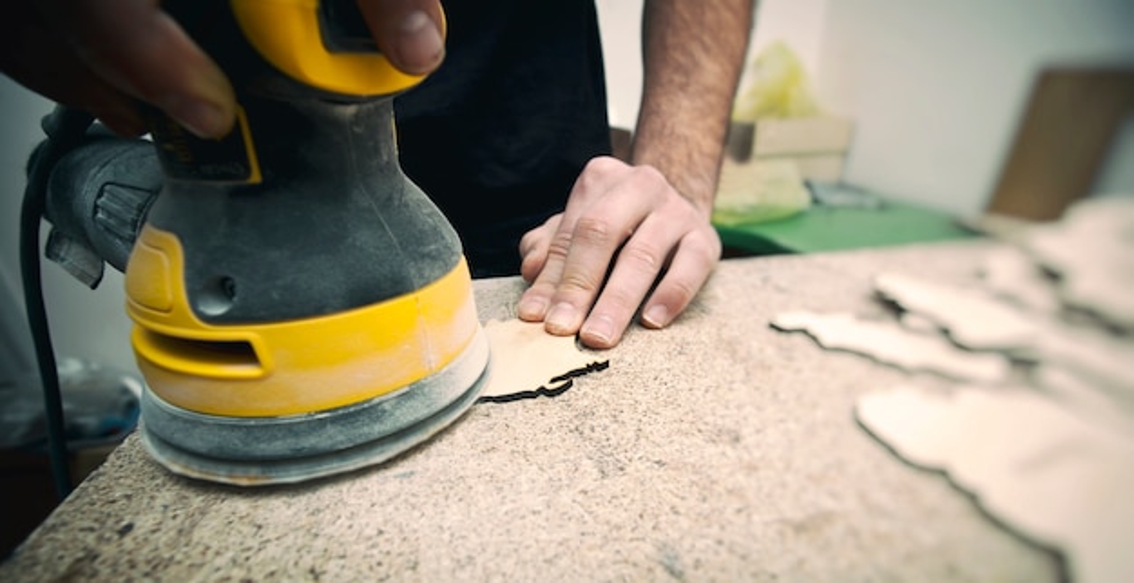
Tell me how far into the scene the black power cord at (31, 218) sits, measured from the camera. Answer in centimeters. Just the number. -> 28.0
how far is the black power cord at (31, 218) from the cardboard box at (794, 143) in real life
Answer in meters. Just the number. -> 0.696
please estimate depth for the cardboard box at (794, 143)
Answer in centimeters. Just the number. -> 72.4
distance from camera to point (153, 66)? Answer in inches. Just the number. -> 6.9
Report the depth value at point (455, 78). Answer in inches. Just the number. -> 16.3
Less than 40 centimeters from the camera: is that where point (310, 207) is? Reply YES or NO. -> YES
